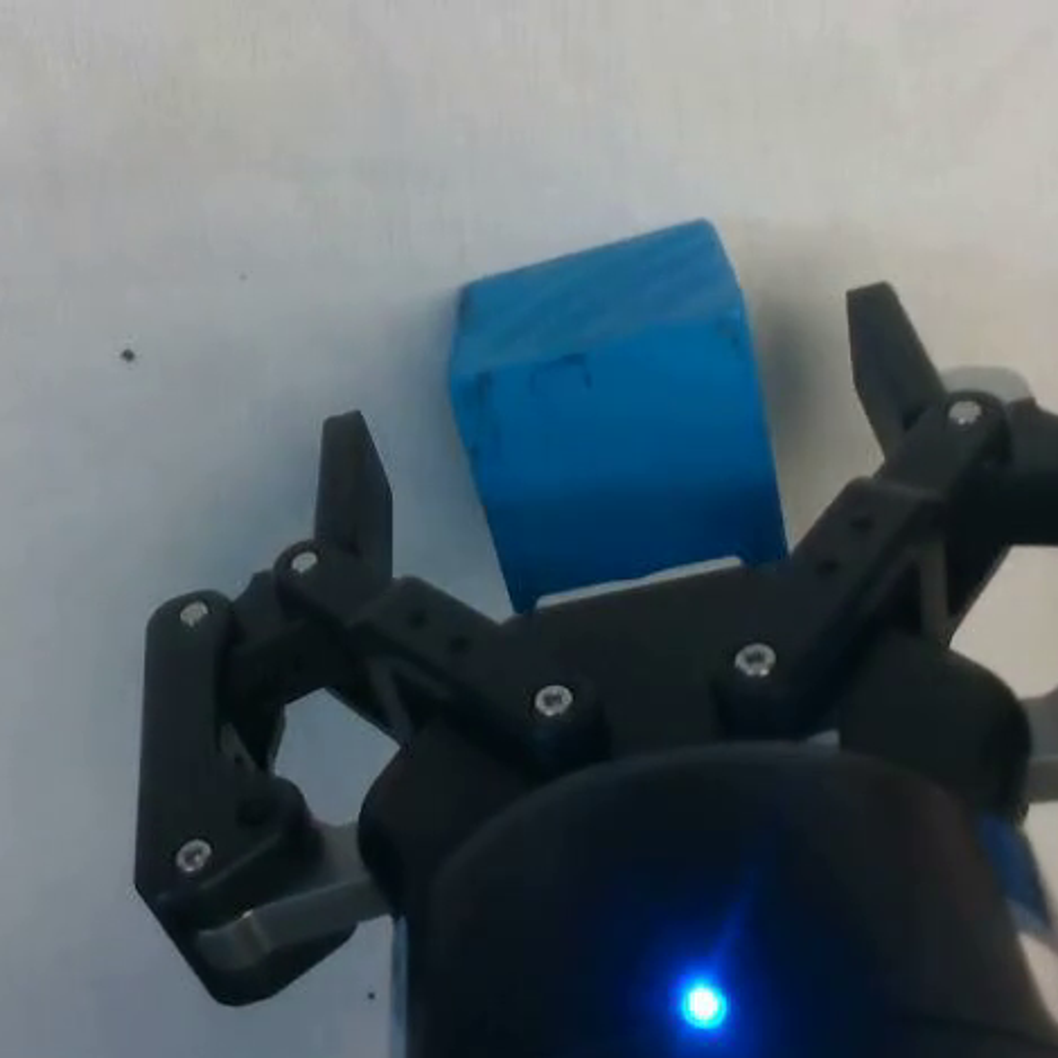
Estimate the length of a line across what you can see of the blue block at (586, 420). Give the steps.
Actual size ≈ 4.9 cm
Endpoints: (466, 445), (760, 385)
Size in the image = √((760 − 466)² + (445 − 385)²) = 300 px
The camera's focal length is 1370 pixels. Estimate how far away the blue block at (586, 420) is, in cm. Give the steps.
Depth = focal length × actual size / size in the image = 1370 × 4.9 / 300 = 22.4 cm
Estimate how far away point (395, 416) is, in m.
0.283
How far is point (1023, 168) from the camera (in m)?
0.250
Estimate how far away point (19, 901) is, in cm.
36.1
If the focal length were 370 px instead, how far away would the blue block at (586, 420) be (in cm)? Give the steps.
Depth = focal length × actual size / size in the image = 370 × 4.9 / 300 = 6.0 cm
